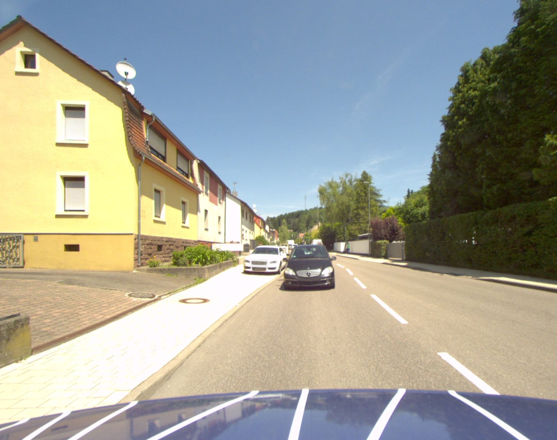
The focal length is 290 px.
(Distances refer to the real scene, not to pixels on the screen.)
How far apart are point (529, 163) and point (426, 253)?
7825 millimetres

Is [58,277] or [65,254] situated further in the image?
[65,254]

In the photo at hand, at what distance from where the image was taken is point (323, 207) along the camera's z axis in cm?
5327

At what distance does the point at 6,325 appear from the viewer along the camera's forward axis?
17.2 ft

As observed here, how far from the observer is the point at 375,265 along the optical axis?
65.8ft

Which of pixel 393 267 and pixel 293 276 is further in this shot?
pixel 393 267

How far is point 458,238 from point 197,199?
16.3m

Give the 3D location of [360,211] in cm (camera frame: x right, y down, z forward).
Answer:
(1216, -119, 4083)

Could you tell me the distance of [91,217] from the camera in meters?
12.2

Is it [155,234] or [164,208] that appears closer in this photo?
[155,234]

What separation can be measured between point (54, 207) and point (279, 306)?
33.7ft

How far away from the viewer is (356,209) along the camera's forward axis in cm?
4263

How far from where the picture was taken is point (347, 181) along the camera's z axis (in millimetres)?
53861

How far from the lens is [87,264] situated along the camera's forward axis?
39.2ft

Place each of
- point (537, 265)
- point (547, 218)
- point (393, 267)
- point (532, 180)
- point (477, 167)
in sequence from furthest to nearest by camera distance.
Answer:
point (393, 267) > point (477, 167) > point (532, 180) > point (537, 265) > point (547, 218)

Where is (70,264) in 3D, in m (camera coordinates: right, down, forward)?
(-8.05, 1.83, 11.98)

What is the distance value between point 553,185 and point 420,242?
8287 millimetres

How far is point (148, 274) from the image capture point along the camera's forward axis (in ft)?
39.0

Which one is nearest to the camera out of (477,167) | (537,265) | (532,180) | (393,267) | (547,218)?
(547,218)

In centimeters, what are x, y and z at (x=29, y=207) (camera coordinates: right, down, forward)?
(-963, -39, 1231)

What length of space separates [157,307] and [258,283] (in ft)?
17.1

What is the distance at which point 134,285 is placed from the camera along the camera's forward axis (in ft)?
31.8

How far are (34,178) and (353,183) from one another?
47.7 metres
